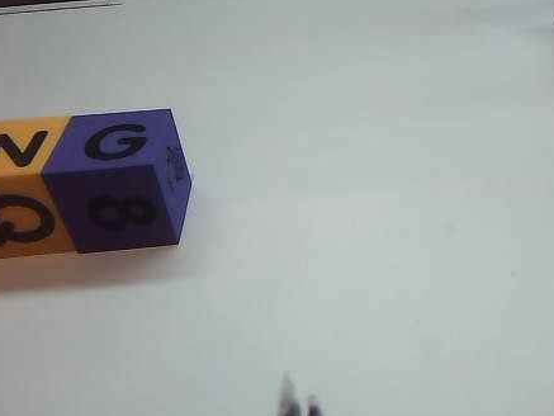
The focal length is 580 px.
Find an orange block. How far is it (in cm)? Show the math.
Position in the image: (6, 183)
Opposite edges: (4, 122), (10, 257)
Apparent size = √((10 − 4)² + (257 − 122)²) = 135 px
Actual size ≈ 6.8 cm
Distance from the camera = focal length × actual size ÷ apparent size = 580 × 6.8 ÷ 135 = 29.2 cm
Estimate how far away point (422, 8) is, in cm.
52.6
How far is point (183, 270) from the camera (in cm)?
28.1
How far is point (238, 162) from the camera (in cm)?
34.9
